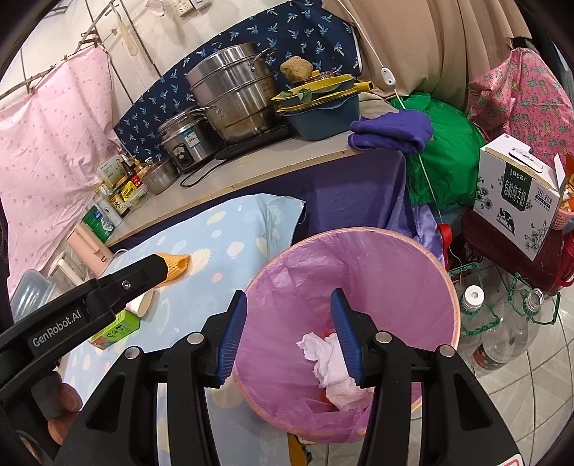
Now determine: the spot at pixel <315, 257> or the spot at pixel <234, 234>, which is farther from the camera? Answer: the spot at pixel <234, 234>
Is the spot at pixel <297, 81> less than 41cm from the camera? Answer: no
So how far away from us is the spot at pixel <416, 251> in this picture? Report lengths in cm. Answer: 21.9cm
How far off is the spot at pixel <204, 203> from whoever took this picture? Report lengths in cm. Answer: 57.6cm
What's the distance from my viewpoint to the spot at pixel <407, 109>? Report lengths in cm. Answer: 43.1cm
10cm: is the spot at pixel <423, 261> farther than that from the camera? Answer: yes
